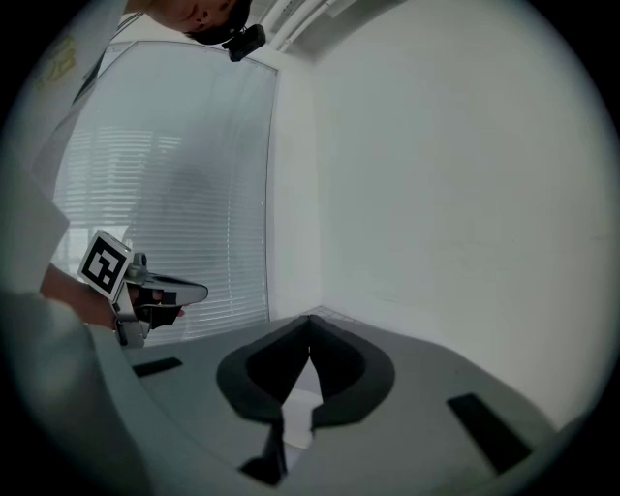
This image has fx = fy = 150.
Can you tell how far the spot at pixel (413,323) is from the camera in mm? 384 mm
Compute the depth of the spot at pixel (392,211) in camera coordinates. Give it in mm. 445 mm
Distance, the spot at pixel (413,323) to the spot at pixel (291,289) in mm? 501 mm
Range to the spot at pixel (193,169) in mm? 437 mm
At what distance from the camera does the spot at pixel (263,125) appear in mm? 602 mm
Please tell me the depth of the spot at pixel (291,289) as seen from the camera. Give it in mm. 652 mm
